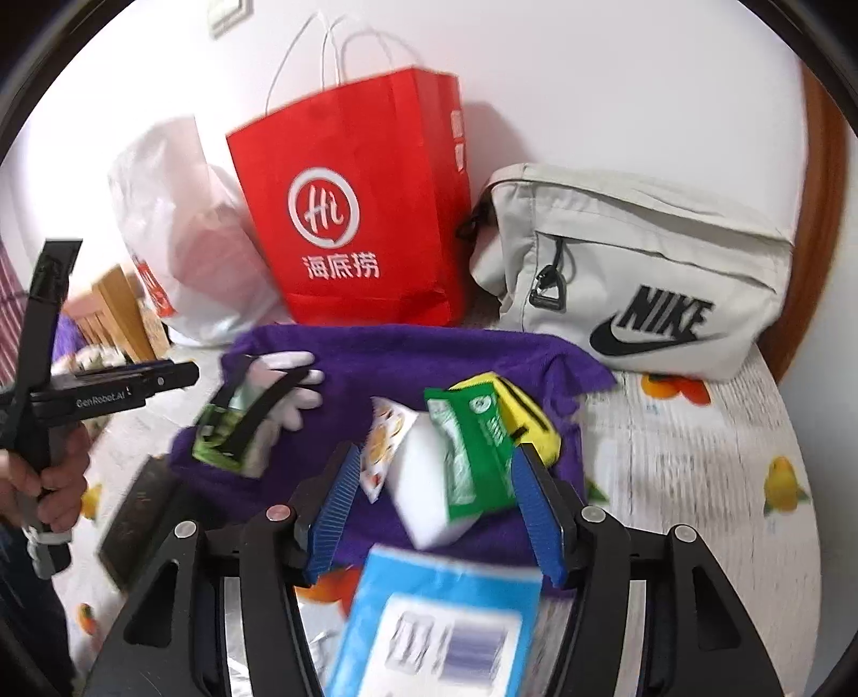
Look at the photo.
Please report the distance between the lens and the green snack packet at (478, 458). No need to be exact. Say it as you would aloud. nineteen centimetres
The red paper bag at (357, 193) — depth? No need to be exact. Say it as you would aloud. twenty-six centimetres
